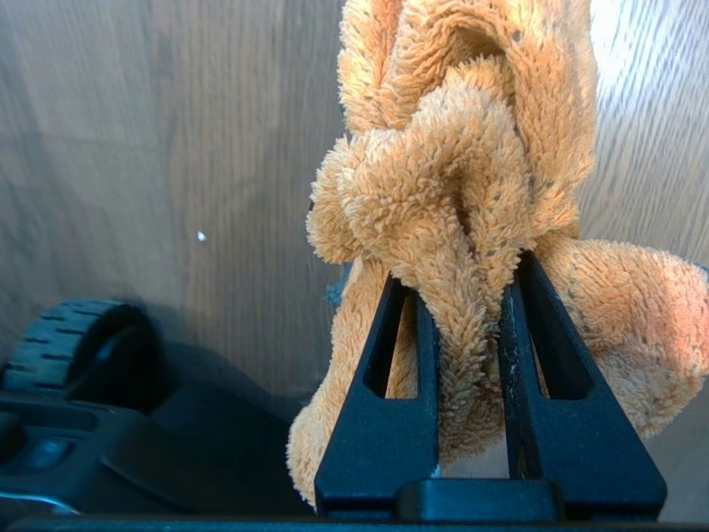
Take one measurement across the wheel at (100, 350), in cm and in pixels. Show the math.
Physical span ≈ 13.2 cm
Edge pixels: (21, 341), (159, 358)
Span in pixels = √((159 − 21)² + (358 − 341)²) = 139 px
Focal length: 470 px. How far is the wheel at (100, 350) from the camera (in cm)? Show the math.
Distance = focal length × physical span ÷ span in pixels = 470 × 13.2 ÷ 139 = 44.6 cm
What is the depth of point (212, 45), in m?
0.395
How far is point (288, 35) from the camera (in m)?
0.389
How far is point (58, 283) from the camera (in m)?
0.503
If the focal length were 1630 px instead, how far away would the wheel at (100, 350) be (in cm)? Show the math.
Distance = focal length × physical span ÷ span in pixels = 1630 × 13.2 ÷ 139 = 154.8 cm
